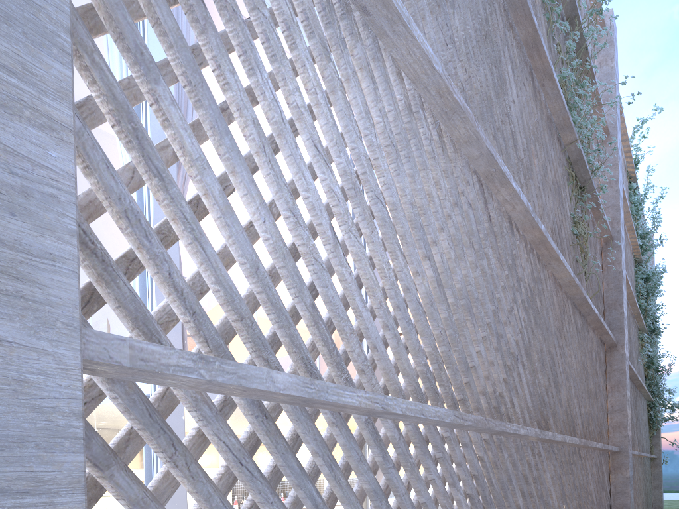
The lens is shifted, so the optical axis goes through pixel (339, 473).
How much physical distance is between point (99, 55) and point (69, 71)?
0.23 meters

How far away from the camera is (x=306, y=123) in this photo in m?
0.94

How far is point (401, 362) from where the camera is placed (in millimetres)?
1240

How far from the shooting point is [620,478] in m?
4.06

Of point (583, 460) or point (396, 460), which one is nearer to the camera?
point (396, 460)

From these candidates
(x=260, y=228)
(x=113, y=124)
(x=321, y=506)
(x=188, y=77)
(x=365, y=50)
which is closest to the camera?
(x=113, y=124)

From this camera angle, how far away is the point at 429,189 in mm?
1406

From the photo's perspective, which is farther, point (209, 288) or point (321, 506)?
point (321, 506)

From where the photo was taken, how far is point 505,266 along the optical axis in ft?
6.43

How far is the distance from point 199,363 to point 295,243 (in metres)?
0.44

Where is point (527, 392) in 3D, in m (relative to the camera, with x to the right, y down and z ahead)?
(0.74, -0.32, 2.14)

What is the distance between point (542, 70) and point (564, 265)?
0.80 m

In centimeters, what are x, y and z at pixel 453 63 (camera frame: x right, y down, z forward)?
(33, -119, 159)

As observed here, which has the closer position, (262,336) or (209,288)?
(209,288)

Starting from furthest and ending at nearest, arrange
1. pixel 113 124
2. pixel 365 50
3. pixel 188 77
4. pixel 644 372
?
1. pixel 644 372
2. pixel 365 50
3. pixel 188 77
4. pixel 113 124

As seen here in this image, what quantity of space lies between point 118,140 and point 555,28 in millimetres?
2476

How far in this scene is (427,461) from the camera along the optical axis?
4.37ft

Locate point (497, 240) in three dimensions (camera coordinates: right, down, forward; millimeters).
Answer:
(552, -815, 1904)

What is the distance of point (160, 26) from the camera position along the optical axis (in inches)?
27.3

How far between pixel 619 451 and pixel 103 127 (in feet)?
16.0

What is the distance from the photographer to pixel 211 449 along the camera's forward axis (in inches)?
209

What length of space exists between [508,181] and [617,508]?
10.0 ft

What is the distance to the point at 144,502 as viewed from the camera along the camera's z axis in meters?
0.64
